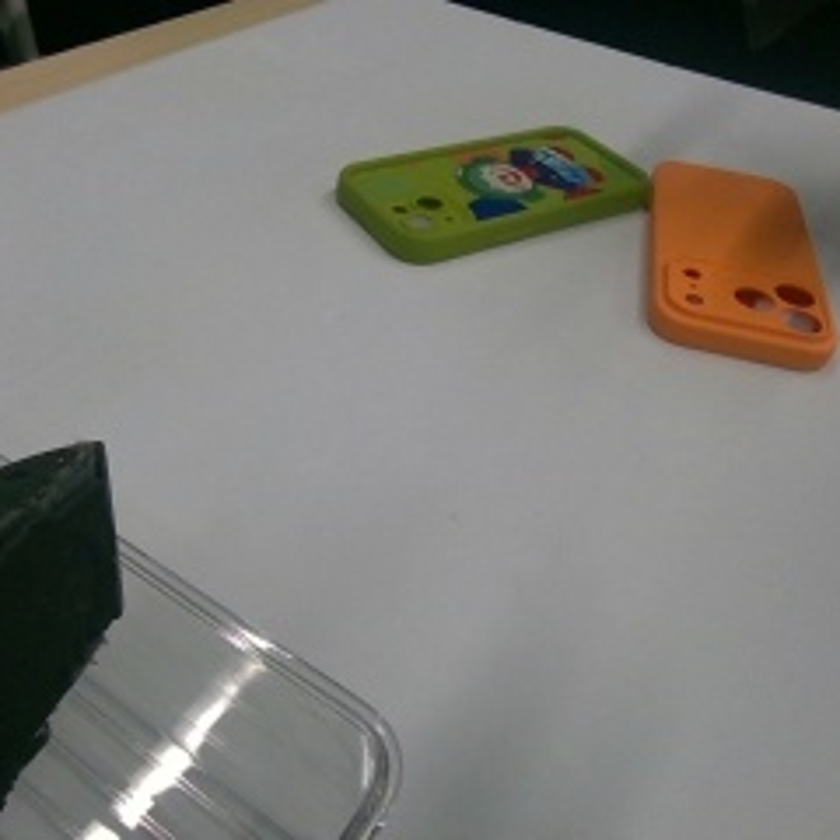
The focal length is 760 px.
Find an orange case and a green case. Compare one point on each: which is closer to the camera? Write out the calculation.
Orange case: at (736, 306), depth ≈ 31.2 cm
Green case: at (467, 197), depth ≈ 35.9 cm
Comparison: 31.2 < 35.9
Closer: orange case
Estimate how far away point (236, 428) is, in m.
0.254
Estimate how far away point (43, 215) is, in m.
0.333
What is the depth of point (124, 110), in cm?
41.3
